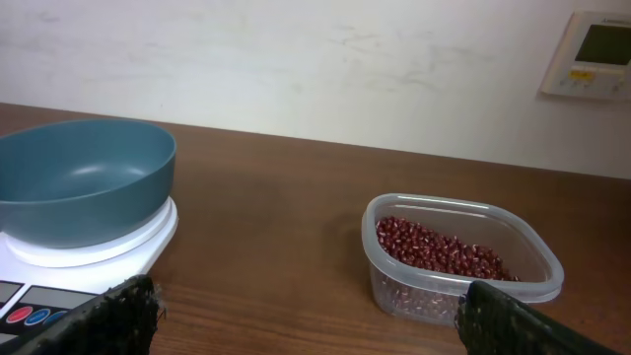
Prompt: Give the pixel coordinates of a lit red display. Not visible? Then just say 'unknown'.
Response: unknown

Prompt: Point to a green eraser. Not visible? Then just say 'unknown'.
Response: unknown

Prompt: Find the depth of pixel [494, 340]. I need it in millimeters.
Response: 80mm

Prompt: What depth would a depth sensor at the camera report for the display @ [601, 54]? I need it in millimeters. Not visible? Then just say 'unknown'.
Response: 502mm

